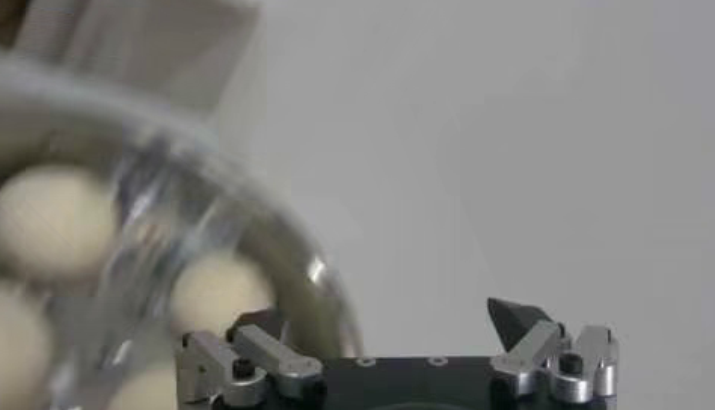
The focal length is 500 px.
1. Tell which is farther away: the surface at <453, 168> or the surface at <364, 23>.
The surface at <364, 23> is the more distant one.
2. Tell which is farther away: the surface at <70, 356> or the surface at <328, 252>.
The surface at <328, 252> is the more distant one.
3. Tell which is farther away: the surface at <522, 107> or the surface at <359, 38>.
The surface at <359, 38> is the more distant one.
